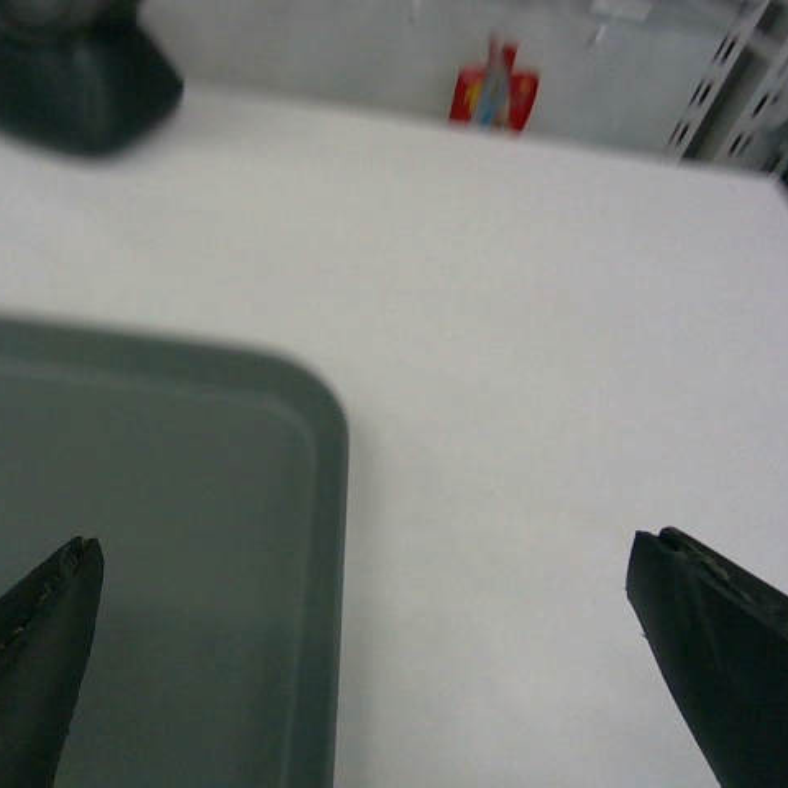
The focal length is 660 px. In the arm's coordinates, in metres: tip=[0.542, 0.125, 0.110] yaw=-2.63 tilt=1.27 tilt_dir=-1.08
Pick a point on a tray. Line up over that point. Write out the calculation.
Tray: at (15, 411)
Spot straight below the gripper: (323, 692)
Error right in the image: about -0.097 m
Error up in the image: about 0.085 m
Image right, in the arm's axes = (cos(yaw), sin(yaw)) = (cos(-2.63), sin(-2.63)) = (-0.872, -0.490)
Image up, in the arm's axes = (-sin(yaw), cos(yaw)) = (0.490, -0.872)
Move = error right * image right + error up * image up = -0.097 * (-0.872, -0.490) + 0.085 * (0.490, -0.872) = (0.126, -0.027) m
Goal = tip + move = (0.542, 0.125) + (0.126, -0.027) = (0.668, 0.098) m
Length of the move = sqrt(0.126^2 + (-0.027)^2) = 0.129 m
Already lined up (within 0.02 m)? 0.129 >= 0.02, so no
